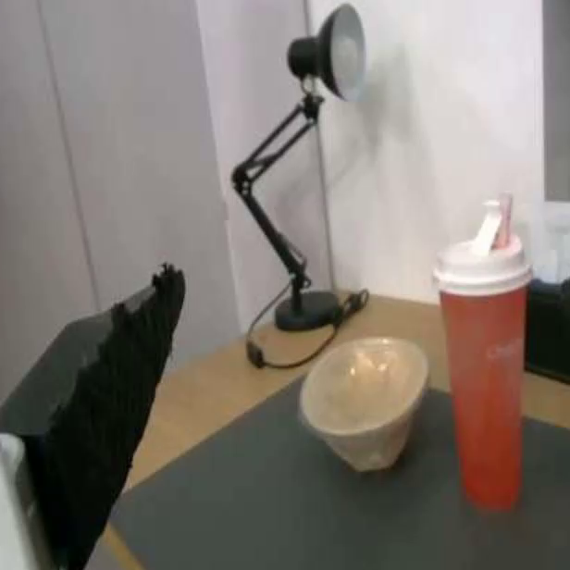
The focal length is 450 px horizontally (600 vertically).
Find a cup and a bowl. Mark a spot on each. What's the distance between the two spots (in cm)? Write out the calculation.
Cup: pixel (487, 389), depth ~ 40.7 cm
Bowl: pixel (365, 403), depth ~ 59.1 cm
Difference across the image ~ 10.8 cm
Depth difference = 59.1 - 40.7 = 18.4 cm
Distance = sqrt(difference across the image**2 + depth difference**2) = sqrt(10.8**2 + 18.4**2) = 21.3 cm
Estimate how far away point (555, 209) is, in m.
0.672
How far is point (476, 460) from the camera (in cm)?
43.3
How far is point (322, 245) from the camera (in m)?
1.150
